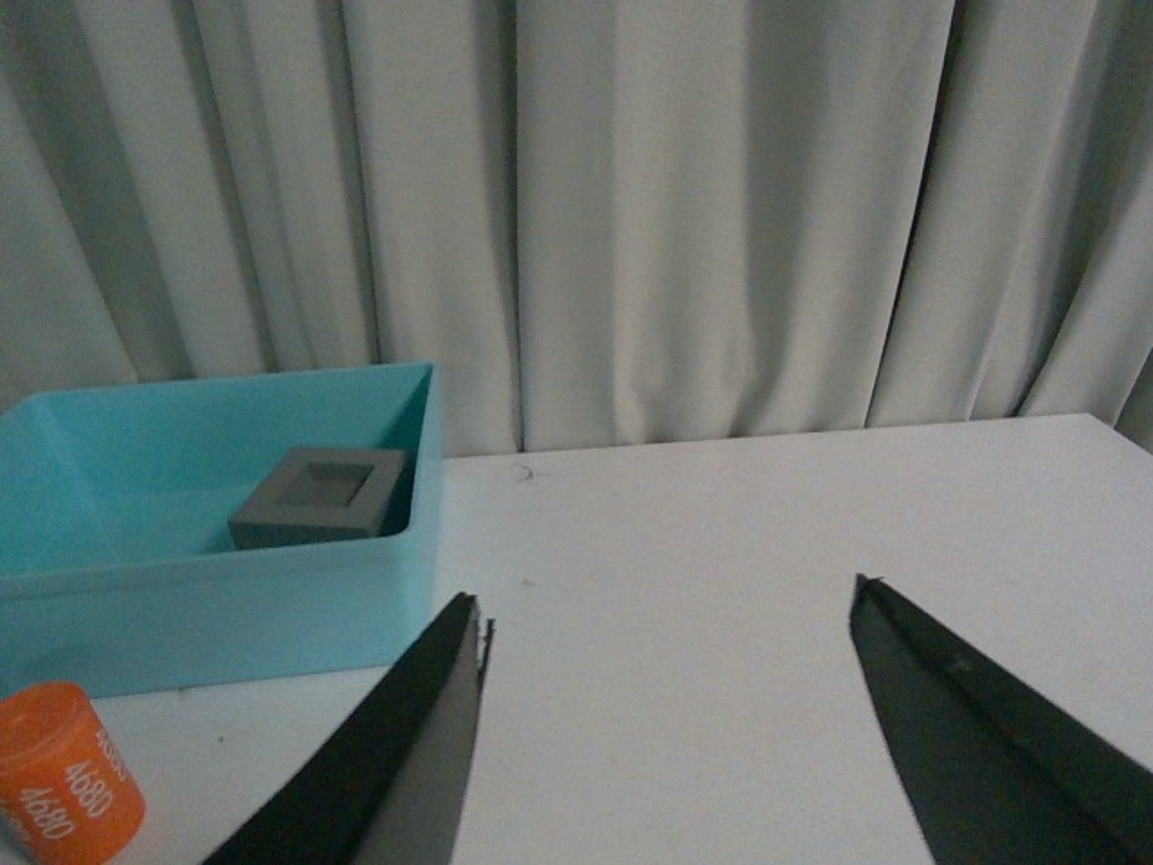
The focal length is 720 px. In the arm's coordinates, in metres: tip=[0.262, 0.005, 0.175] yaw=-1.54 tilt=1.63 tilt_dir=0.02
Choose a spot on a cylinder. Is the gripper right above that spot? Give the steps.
Cylinder: at (71, 773)
Going straight down, the gripper lands: below the image
Gap right in the image ≈ -0.235 m
Gap up in the image ≈ 0.132 m
Image right, in the arm's axes = (cos(yaw), sin(yaw)) = (cos(-1.54), sin(-1.54)) = (0.031, -1.000)
Image up, in the arm's axes = (-sin(yaw), cos(yaw)) = (1.000, 0.031)
Move = gap right * image right + gap up * image up = -0.235 * (0.031, -1.000) + 0.132 * (1.000, 0.031) = (0.125, 0.239) m
Target = tip + move = (0.262, 0.005) + (0.125, 0.239) = (0.387, 0.244) m
Distance to move = sqrt(0.125^2 + 0.239^2) = 0.270 m
Lined up (within 0.02 m)? 0.270 >= 0.02, so no
